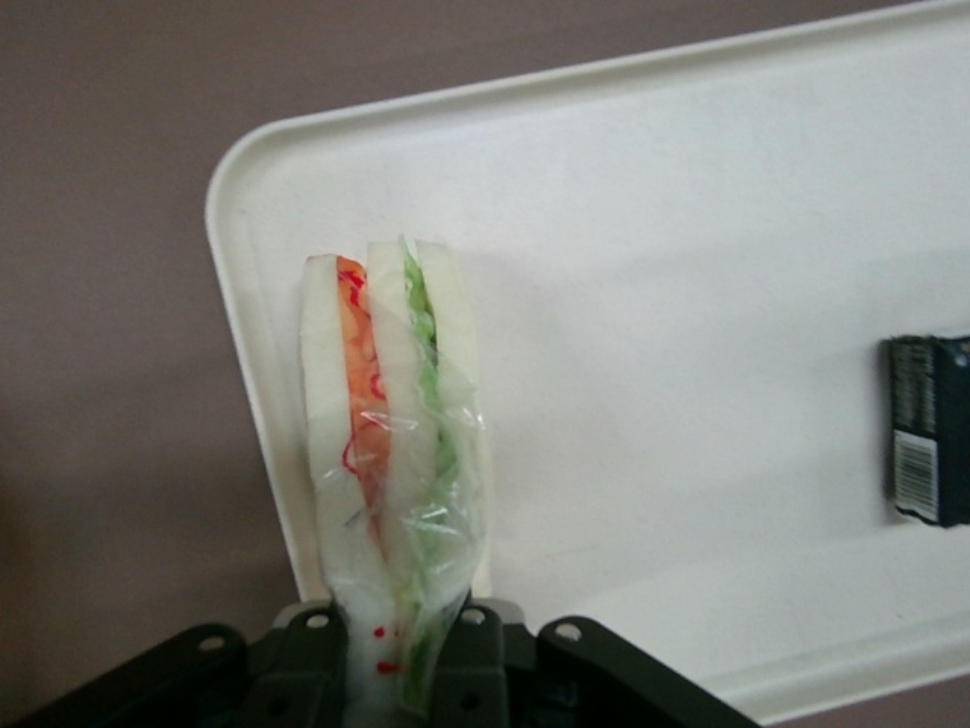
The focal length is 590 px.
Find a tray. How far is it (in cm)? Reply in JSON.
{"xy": [681, 273], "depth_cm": 22.8}
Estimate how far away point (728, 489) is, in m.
0.238
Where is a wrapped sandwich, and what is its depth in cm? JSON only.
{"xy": [391, 439], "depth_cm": 13.1}
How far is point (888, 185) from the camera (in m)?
0.232
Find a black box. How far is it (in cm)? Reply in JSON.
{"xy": [926, 429], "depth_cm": 21.5}
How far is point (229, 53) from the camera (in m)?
0.211
